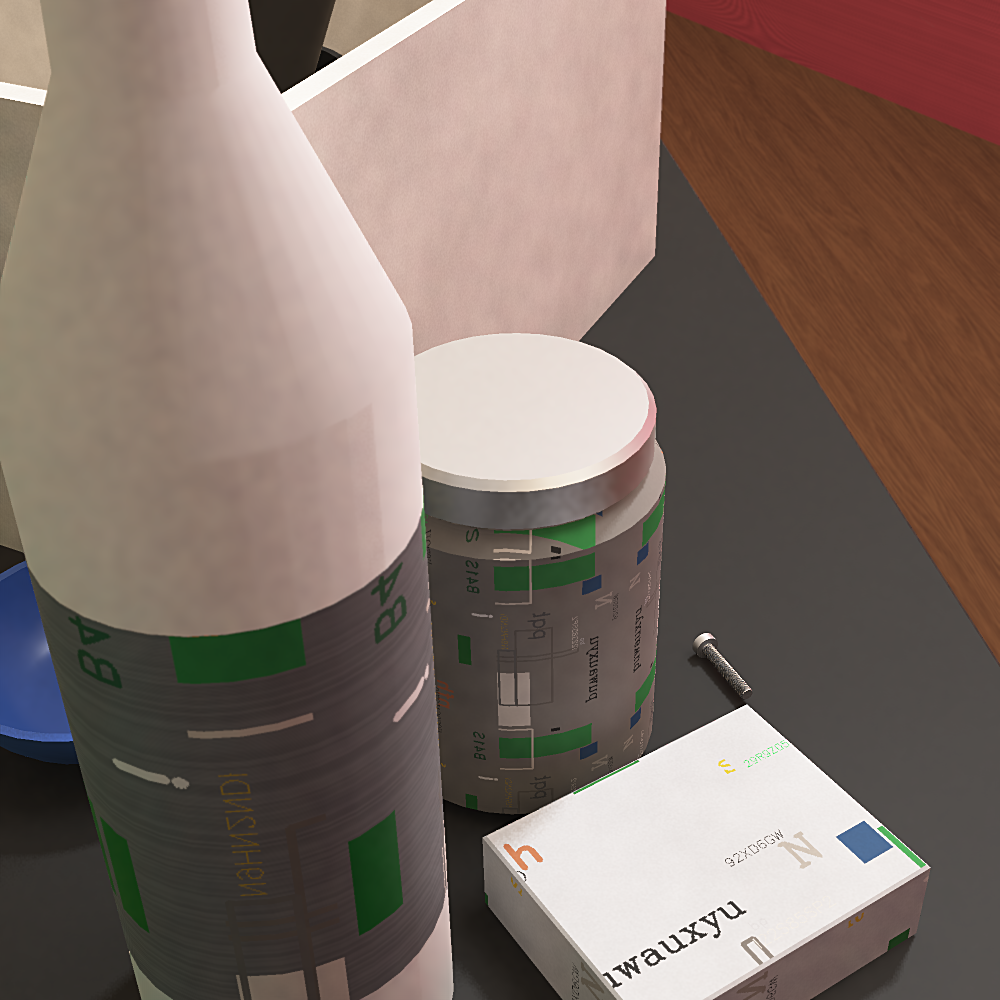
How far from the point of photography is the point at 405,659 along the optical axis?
29.0cm

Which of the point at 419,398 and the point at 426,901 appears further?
the point at 419,398

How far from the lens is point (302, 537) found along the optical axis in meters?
0.254

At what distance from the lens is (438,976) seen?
35.4 centimetres

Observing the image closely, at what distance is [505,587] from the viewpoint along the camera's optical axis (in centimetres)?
36.8

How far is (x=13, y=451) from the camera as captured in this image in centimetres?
25.1

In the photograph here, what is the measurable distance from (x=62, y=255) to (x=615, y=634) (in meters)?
0.197

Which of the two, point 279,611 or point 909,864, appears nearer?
point 279,611

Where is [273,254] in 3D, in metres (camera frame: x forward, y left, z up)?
(0.237, 0.036, 0.039)

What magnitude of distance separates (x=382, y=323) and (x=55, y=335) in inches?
2.12

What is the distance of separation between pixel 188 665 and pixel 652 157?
0.453 metres

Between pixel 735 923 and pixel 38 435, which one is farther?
pixel 735 923

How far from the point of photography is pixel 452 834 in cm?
41.8

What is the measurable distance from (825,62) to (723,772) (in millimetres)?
3250

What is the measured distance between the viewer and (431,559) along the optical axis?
37.0cm

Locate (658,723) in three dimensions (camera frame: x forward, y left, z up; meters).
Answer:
(0.451, -0.047, -0.067)

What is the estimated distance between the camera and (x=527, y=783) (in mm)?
408
